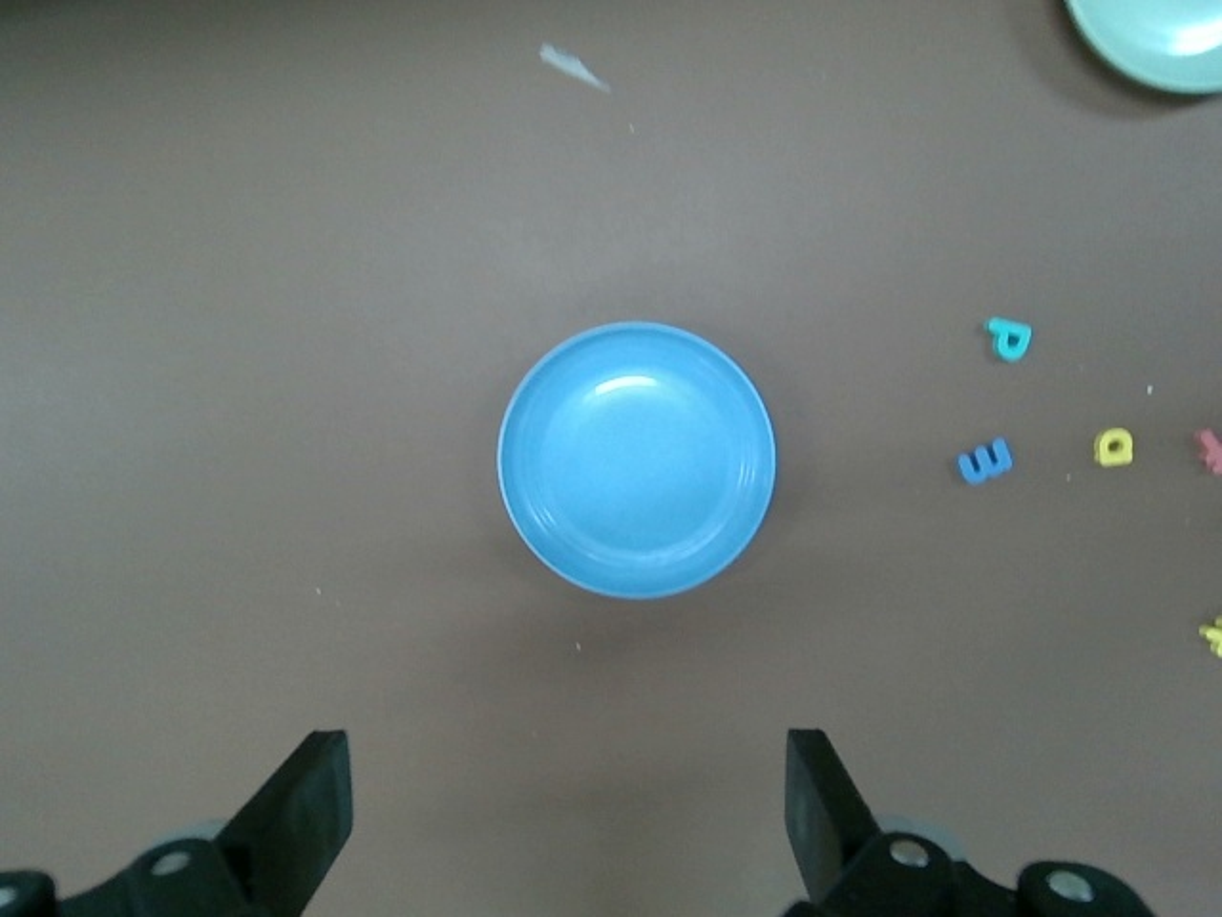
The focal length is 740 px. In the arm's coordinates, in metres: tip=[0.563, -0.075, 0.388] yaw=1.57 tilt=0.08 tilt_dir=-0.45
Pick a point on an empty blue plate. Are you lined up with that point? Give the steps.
Empty blue plate: at (634, 459)
Spot straight below the gripper: (621, 466)
Gap right in the image ≈ 0.010 m
Gap up in the image ≈ 0.004 m
Image right, in the arm's axes = (cos(yaw), sin(yaw)) = (cos(1.57), sin(1.57)) = (0.001, 1.000)
Image up, in the arm's axes = (-sin(yaw), cos(yaw)) = (-1.000, 0.001)
Move = gap right × image right + gap up × image up = 0.010 × (0.001, 1.000) + 0.004 × (-1.000, 0.001) = (-0.004, 0.010) m
New position = tip + move = (0.563, -0.075) + (-0.004, 0.010) = (0.559, -0.065) m
Length of the move = √((-0.004)² + 0.010²) = 0.011 m
Lined up (within 0.02 m)? 0.011 < 0.02, so yes
